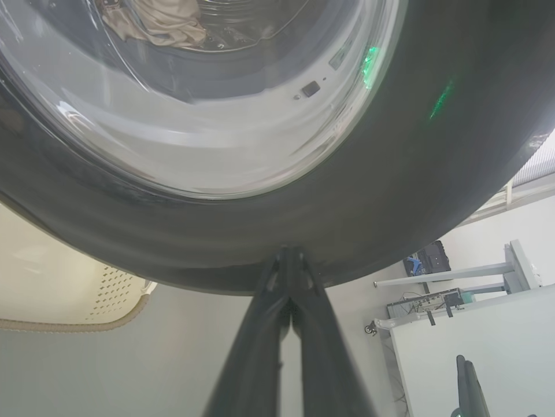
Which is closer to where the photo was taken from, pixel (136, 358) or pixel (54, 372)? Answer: Pixel (54, 372)
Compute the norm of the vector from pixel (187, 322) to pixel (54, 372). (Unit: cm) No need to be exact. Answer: Approximately 26 centimeters
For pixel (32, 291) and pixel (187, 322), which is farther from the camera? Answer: Pixel (187, 322)
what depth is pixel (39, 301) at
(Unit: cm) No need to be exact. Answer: Approximately 45 centimeters
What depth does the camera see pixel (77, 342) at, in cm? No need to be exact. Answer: Approximately 47 centimeters
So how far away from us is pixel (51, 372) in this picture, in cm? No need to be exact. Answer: Approximately 42 centimeters
